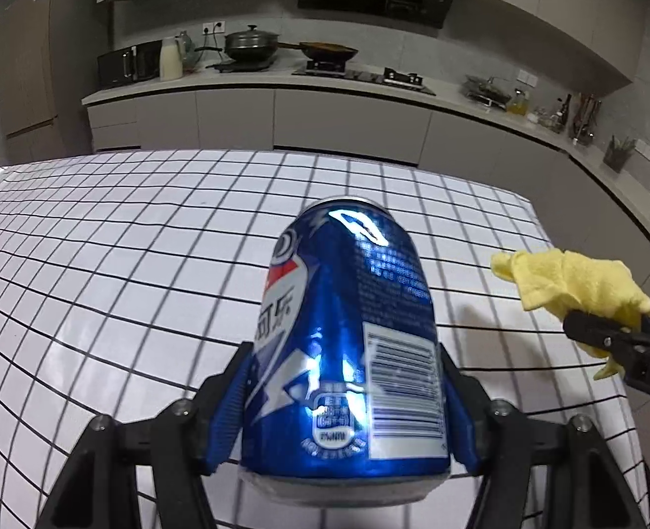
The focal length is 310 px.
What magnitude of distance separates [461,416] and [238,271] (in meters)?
0.20

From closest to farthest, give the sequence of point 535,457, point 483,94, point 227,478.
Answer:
point 535,457 < point 227,478 < point 483,94

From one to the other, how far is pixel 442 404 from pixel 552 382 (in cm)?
18.8

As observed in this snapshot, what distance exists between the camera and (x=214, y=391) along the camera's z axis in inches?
3.09

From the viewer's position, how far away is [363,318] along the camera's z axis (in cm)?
7.8

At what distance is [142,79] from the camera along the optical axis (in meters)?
1.32

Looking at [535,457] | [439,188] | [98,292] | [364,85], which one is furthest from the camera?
[364,85]

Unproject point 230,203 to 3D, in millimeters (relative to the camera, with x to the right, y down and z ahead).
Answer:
(-102, -66, 311)

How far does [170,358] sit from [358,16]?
6.411 ft

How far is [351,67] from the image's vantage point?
4.986 feet

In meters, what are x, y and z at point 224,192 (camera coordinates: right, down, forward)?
(-0.115, -0.082, 0.326)

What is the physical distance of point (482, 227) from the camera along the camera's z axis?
12.75 inches

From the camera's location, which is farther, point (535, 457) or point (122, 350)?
point (122, 350)

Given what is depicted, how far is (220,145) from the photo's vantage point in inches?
57.79

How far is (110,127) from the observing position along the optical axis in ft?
4.47

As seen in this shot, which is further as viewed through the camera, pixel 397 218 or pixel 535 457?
pixel 397 218

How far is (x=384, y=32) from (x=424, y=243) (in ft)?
5.86

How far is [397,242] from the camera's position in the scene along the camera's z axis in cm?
10.0

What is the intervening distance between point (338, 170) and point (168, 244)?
0.23 metres

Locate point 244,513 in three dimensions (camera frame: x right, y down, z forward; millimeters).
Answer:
(-44, 128, 113)

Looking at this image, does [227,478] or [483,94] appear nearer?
[227,478]

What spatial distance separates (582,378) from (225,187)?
417mm

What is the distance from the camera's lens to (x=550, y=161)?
4.235 feet
